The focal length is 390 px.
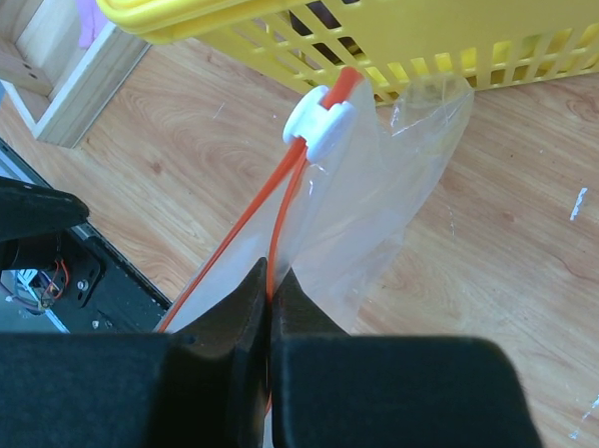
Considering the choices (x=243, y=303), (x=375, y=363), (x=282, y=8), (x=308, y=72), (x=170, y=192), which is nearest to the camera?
(x=375, y=363)

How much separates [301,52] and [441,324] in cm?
24.2

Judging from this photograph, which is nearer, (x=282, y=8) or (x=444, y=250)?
(x=282, y=8)

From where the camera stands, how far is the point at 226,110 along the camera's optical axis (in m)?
0.43

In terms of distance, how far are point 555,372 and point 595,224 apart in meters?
0.12

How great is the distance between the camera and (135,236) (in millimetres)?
468

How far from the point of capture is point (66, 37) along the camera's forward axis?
53.3 cm

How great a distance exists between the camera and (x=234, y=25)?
7.37 inches

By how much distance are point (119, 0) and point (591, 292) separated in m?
0.35

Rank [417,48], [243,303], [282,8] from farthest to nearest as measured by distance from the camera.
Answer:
[417,48]
[282,8]
[243,303]

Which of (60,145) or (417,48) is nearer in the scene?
(417,48)

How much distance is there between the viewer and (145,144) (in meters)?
0.47

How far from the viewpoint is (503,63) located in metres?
0.26

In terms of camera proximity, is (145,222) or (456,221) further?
(145,222)

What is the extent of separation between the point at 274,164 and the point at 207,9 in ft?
0.82

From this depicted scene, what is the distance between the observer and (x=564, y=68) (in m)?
0.28

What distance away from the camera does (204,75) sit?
441mm

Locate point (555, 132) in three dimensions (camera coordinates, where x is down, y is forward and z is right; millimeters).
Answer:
(-72, 305, 200)

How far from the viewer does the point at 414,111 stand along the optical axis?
304 mm

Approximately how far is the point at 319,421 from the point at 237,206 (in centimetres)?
39.2

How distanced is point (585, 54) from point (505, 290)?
0.572 ft

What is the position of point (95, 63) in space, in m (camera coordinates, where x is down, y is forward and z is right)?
(-0.190, 0.447, -0.241)

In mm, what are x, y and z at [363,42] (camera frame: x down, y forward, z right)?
(-101, 215, 35)
